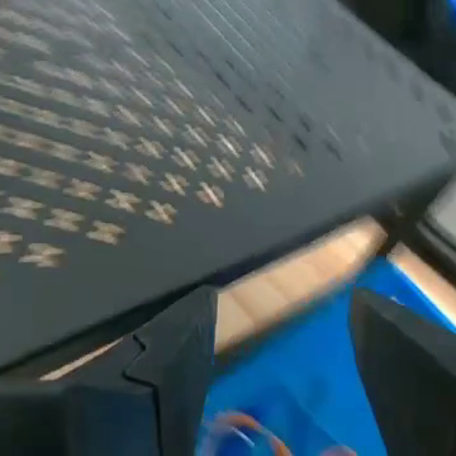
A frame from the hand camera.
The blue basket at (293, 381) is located fourteen centimetres from the end effector's fingertips.
